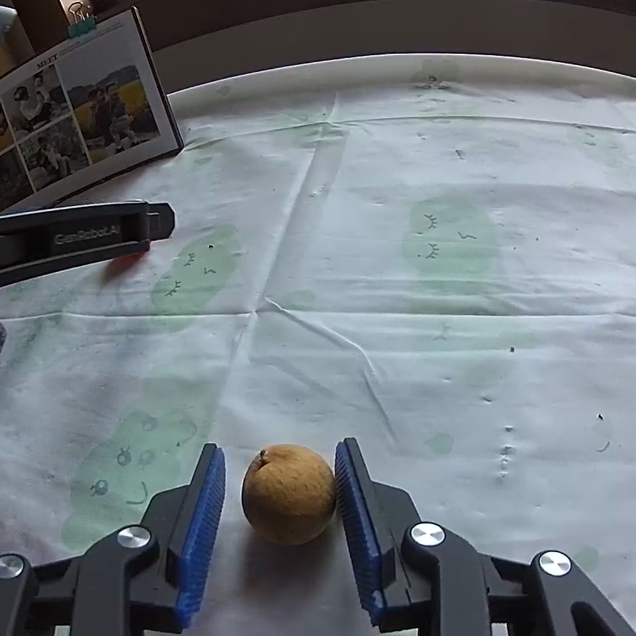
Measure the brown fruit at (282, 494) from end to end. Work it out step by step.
True size: about 2.4 cm
Edges: (242, 494), (334, 494)
Size in the image = 334 - 242 = 92 px
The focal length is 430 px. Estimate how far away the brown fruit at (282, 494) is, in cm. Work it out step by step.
Distance from the camera = focal length * true size / size in the image = 430 * 2.4 / 92 = 11.2 cm
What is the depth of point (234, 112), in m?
0.35
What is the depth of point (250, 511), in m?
0.11
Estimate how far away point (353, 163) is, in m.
0.24
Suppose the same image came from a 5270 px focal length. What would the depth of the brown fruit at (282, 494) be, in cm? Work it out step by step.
Distance from the camera = focal length * true size / size in the image = 5270 * 2.4 / 92 = 137.5 cm
